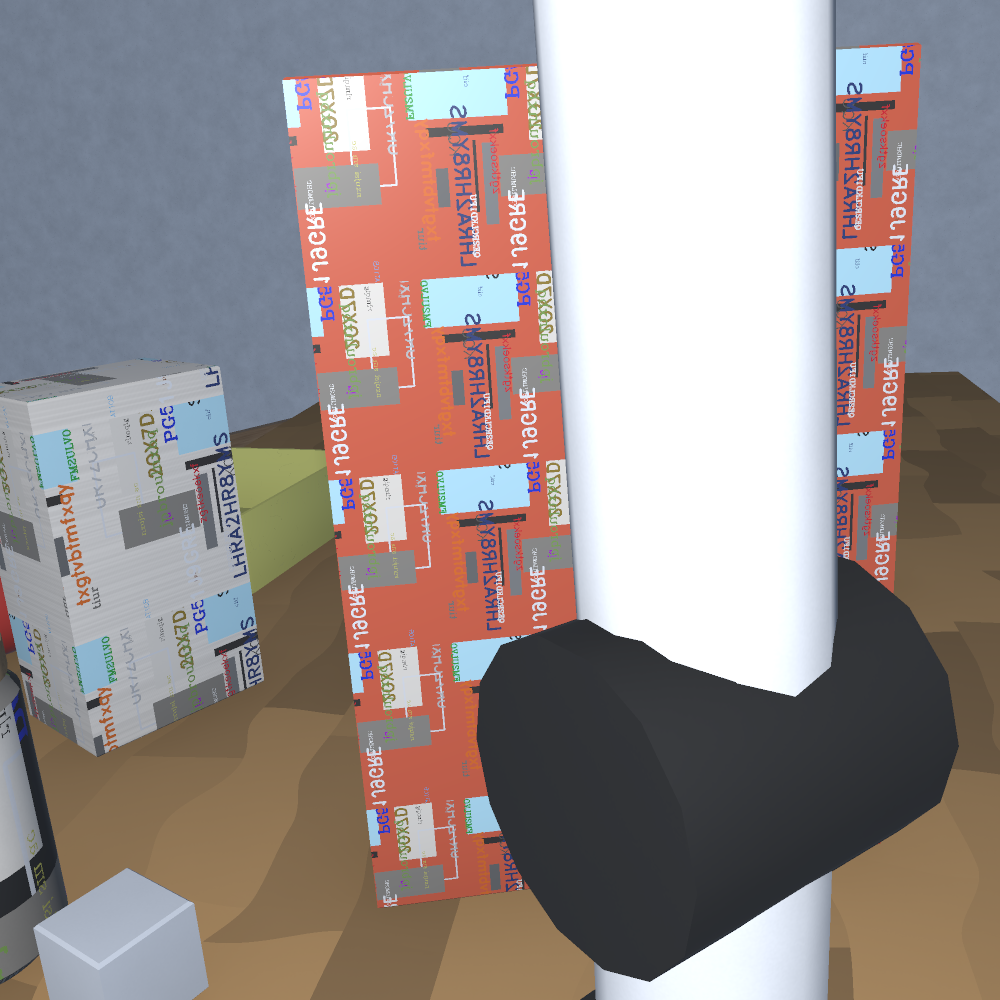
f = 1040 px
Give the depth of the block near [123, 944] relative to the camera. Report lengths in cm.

31.0

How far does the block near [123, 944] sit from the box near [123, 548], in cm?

21.1

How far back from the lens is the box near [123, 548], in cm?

47.9

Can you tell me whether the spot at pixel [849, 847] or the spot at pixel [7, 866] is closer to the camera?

spot at pixel [849, 847]

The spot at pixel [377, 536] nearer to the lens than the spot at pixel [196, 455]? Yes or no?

yes

